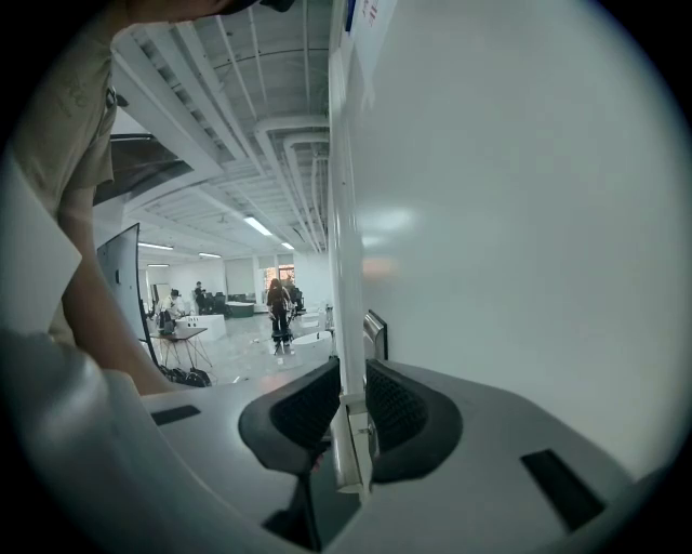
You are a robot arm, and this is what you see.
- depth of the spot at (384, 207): 14.6 centimetres
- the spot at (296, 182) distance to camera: 156.6 centimetres
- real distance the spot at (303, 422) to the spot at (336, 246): 34.9 centimetres
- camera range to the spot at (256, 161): 115.3 centimetres
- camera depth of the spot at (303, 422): 6.7 centimetres
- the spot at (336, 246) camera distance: 37.9 centimetres
